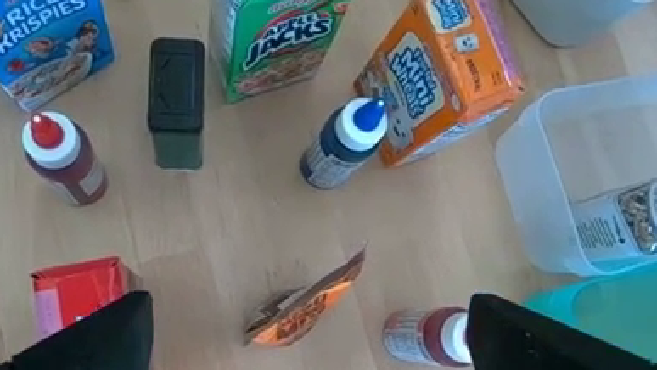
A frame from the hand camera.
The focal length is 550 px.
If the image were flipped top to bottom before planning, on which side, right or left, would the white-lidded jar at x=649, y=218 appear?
Right
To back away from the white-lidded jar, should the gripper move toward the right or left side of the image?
Left
